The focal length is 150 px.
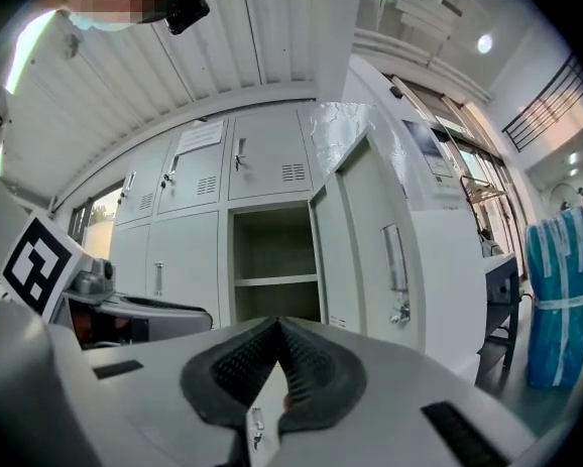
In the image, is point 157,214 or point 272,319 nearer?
point 272,319

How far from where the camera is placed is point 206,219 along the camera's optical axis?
0.422m

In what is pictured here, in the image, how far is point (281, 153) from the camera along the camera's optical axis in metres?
0.480

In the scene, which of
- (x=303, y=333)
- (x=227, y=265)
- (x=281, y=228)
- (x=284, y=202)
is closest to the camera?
(x=303, y=333)

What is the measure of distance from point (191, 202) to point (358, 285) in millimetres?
525

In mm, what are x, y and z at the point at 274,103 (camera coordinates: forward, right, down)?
(1253, -146, -1298)

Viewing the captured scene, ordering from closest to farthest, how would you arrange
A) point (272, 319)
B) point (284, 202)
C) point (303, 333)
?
point (303, 333), point (272, 319), point (284, 202)

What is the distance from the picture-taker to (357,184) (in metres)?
0.255

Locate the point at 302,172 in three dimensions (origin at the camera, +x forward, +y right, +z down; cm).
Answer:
(45.8, 3.4, -18.8)

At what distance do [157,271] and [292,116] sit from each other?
2.479 feet

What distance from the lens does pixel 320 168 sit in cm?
46.4

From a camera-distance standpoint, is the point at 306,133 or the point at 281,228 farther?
the point at 281,228

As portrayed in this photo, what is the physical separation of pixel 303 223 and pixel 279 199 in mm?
265

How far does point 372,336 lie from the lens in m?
0.204

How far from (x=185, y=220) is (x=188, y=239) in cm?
6.8

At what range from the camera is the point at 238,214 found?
45.4cm

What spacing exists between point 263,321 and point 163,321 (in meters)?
0.079

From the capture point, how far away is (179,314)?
9.8cm

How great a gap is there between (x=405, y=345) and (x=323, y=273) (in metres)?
0.245

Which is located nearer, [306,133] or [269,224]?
[306,133]

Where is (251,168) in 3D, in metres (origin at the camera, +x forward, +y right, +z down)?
(0.466, -0.128, -0.211)

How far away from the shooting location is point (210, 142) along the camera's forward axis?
0.508 metres

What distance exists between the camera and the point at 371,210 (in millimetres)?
227
